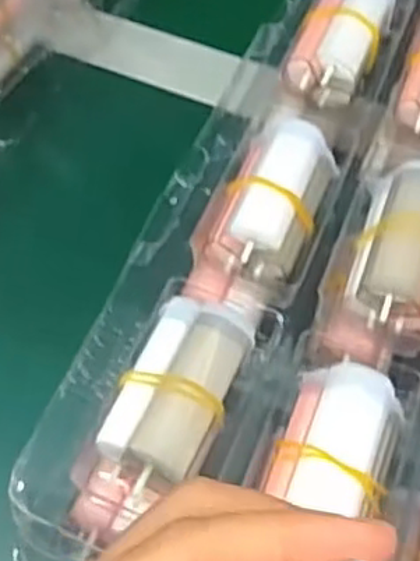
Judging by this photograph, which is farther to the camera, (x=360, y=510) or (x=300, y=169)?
(x=300, y=169)

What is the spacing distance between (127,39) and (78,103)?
0.047 m

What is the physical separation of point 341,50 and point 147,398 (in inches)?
7.16

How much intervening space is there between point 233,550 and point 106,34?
0.337m

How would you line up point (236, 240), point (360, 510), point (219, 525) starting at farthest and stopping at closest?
point (236, 240) → point (360, 510) → point (219, 525)

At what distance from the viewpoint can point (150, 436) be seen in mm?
262

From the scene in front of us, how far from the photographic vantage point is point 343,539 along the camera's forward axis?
0.571 feet

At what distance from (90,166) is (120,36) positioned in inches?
2.95

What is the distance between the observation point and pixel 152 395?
26.9 centimetres

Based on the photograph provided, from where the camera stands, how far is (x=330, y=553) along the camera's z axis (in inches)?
6.82

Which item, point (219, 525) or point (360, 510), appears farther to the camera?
point (360, 510)

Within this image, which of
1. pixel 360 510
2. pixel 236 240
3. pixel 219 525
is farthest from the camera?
pixel 236 240

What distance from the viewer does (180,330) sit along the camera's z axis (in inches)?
11.16

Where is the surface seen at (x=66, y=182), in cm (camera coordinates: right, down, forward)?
(-8.0, -5.5, 44.3)

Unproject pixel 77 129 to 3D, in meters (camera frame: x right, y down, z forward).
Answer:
(-0.073, -0.083, 0.436)

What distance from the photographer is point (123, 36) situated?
1.447ft

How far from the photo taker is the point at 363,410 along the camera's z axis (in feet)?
0.906

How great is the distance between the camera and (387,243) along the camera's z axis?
0.309m

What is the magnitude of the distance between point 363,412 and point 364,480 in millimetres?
23

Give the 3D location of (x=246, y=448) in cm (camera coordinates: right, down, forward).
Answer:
(1.4, 6.4, 31.6)

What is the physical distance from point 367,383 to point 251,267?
2.61 inches

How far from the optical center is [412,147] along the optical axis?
37.4 cm
